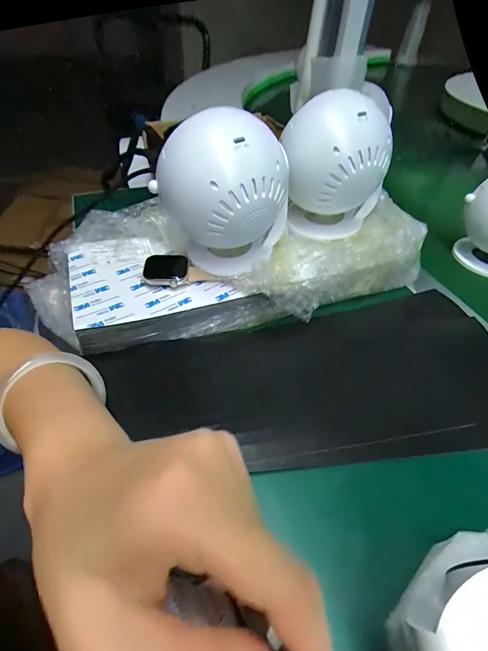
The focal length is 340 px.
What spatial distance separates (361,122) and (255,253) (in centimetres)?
14.0

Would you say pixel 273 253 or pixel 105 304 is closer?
pixel 105 304

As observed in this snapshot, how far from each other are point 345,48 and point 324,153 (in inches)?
8.47

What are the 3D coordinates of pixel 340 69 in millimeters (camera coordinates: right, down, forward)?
(118, -311, 418)

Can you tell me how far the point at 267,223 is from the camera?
294 millimetres

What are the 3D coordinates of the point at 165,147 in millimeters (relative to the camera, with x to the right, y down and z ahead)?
(-61, -139, 269)

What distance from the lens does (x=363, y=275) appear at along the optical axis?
1.139 feet

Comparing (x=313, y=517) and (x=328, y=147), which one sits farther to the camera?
(x=328, y=147)

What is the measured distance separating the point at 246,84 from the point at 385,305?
92.9cm

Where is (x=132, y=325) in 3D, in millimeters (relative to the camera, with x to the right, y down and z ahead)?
(-95, 0, 293)

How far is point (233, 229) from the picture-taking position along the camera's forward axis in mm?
279

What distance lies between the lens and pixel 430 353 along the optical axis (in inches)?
13.35

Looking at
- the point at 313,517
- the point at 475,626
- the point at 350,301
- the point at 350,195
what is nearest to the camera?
the point at 475,626

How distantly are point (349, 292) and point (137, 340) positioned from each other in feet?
0.699

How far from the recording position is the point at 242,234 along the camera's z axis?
0.954ft

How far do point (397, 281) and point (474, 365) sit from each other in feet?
0.367

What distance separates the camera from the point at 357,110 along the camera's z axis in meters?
0.286

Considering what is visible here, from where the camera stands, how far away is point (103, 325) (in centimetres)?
28.4

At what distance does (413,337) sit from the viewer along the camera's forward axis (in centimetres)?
35.1

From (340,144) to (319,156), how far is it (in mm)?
20

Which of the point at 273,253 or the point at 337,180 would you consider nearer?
the point at 337,180

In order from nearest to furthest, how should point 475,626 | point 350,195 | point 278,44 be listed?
point 475,626 → point 350,195 → point 278,44

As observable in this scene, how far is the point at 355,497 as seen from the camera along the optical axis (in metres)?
0.243
